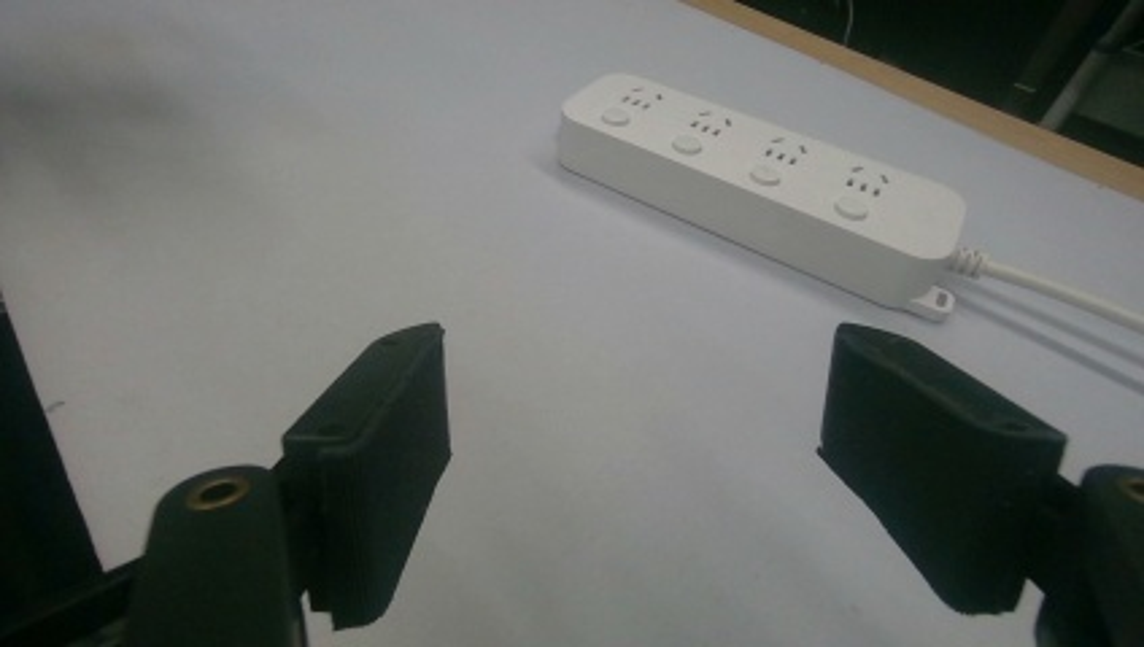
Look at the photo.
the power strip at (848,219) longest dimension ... 0.188 m
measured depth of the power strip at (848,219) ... 0.260 m
